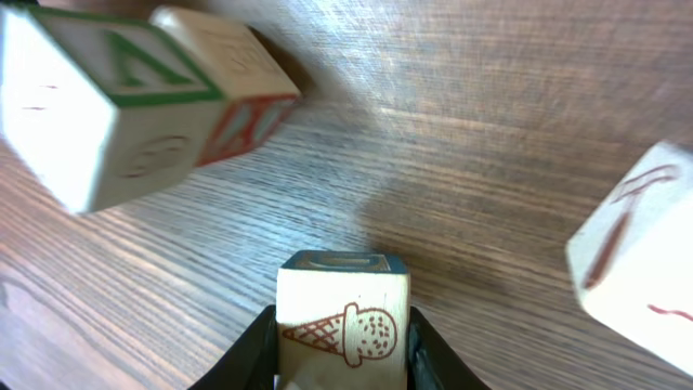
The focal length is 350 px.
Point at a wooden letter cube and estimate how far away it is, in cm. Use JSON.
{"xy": [342, 288], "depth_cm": 7.8}
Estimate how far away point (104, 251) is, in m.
0.20
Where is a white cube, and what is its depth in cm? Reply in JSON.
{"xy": [629, 248], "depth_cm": 6.1}
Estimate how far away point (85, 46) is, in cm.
6.7
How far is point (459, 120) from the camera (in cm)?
9.1
